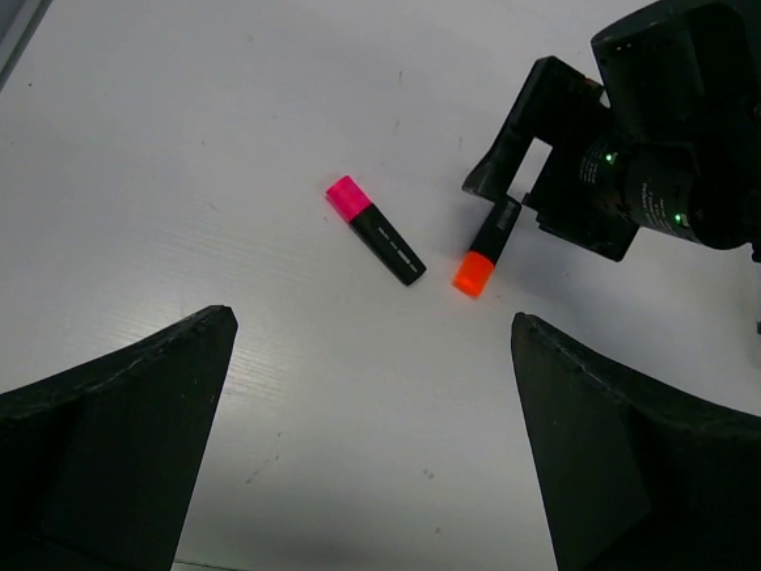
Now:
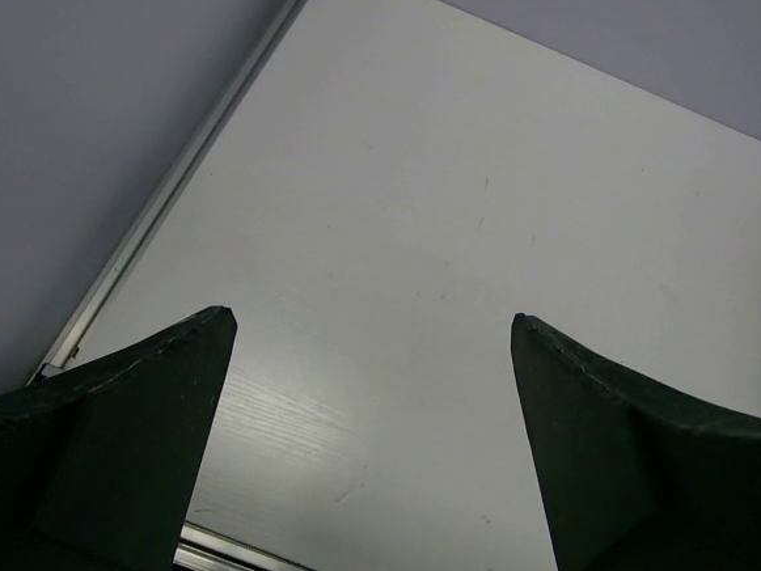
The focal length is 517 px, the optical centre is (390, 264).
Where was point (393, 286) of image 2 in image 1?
[297, 210]
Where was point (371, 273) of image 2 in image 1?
[267, 196]
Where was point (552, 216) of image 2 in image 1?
[484, 113]
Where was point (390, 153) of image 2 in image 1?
[282, 43]
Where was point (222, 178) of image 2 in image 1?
[51, 85]
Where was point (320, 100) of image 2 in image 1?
out of view
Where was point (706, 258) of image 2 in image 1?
hidden
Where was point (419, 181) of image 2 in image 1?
[321, 77]
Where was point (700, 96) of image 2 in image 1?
out of view
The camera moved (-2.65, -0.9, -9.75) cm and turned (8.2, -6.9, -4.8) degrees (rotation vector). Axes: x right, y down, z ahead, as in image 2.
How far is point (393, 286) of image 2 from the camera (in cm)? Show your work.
Match in image 1: (297, 210)
Lens distortion: small
With the camera's turn undone = (297, 210) rotated by (-8.2, 6.9, 4.8) degrees = (362, 280)
Parallax in x = 362 - 393 = -31 px
Pixels from centre = 362 - 390 = -28 px
Depth = (focal length * move right - pixels from centre * move ahead) / parallax = (517 * (-2.65) - (-28) * (-9.75)) / (-31) = (-1370.05 - 273) / (-31) = -1643.05 / (-31) = 53.0 cm
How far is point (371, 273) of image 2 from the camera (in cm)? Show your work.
Match in image 1: (267, 196)
Lens distortion: small
With the camera's turn undone = (267, 196) rotated by (-8.2, 6.9, 4.8) degrees = (335, 264)
Parallax in x = 335 - 371 = -36 px
Pixels from centre = 335 - 390 = -55 px
Depth = (focal length * move right - pixels from centre * move ahead) / parallax = (517 * (-2.65) - (-55) * (-9.75)) / (-36) = (-1370.05 - 536.25) / (-36) = -1906.3 / (-36) = 53.0 cm
